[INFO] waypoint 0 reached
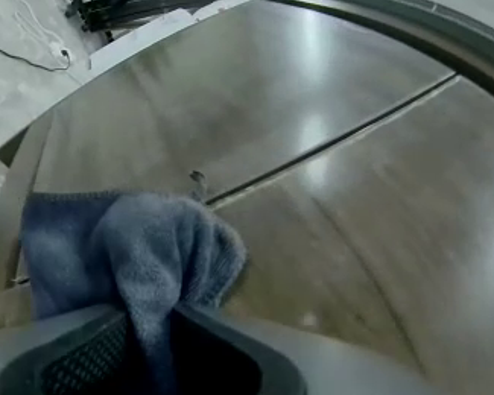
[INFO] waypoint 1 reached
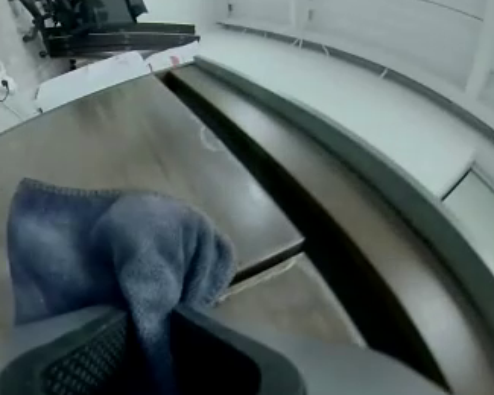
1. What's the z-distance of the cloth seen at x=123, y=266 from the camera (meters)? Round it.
0.09 meters
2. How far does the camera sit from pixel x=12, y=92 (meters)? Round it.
0.70 meters
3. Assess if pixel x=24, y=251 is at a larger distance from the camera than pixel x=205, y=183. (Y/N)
N
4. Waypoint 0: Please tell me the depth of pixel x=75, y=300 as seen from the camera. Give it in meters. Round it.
0.09 meters
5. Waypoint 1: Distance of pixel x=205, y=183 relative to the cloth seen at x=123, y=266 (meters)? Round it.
0.10 meters
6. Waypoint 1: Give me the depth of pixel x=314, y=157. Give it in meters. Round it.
0.19 meters
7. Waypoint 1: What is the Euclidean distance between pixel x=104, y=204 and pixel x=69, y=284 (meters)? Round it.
0.05 meters
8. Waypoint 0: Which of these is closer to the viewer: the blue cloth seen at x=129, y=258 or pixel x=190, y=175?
the blue cloth seen at x=129, y=258
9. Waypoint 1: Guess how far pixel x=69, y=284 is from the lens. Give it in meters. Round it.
0.09 meters
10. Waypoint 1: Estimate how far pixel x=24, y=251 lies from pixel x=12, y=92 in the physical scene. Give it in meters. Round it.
1.38 meters
